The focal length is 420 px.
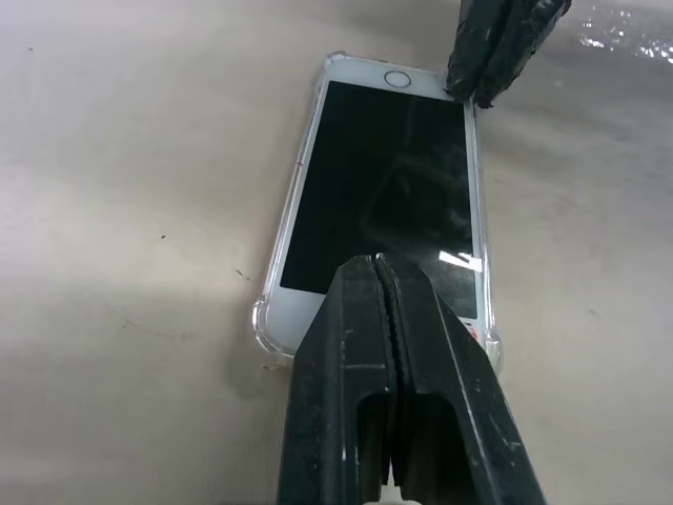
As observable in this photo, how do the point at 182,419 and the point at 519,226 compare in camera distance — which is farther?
the point at 519,226

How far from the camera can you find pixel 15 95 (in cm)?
14.1

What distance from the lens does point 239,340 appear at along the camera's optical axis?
101mm

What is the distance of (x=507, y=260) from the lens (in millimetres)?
120

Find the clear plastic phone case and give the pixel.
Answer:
(261, 319)

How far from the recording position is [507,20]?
0.119 metres

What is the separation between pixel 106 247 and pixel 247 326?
0.046 m

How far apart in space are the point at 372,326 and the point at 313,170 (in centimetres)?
7.1

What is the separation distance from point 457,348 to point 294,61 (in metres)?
0.132

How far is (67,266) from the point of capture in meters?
0.109

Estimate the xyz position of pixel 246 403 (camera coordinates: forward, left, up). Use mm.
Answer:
(94, 20, -34)

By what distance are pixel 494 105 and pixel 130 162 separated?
12.8 cm

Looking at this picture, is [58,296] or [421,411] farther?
[58,296]

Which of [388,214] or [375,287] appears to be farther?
[388,214]

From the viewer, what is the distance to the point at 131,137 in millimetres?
133

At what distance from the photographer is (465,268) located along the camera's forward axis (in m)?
0.109

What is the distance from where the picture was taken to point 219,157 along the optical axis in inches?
5.13

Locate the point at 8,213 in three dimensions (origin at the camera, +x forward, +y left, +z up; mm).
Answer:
(117, 93, 12)
